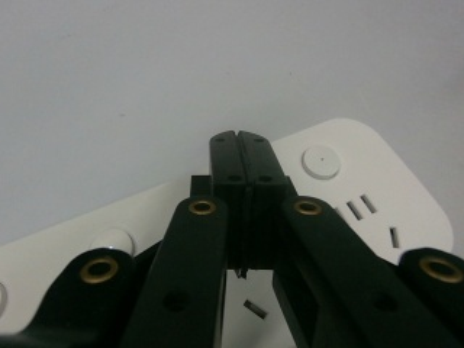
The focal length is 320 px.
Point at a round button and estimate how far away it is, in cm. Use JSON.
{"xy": [319, 161], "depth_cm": 12.4}
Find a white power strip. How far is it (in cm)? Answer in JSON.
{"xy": [373, 190], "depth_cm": 12.0}
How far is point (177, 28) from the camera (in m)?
0.211
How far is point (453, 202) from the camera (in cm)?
15.3
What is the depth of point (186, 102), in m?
0.180
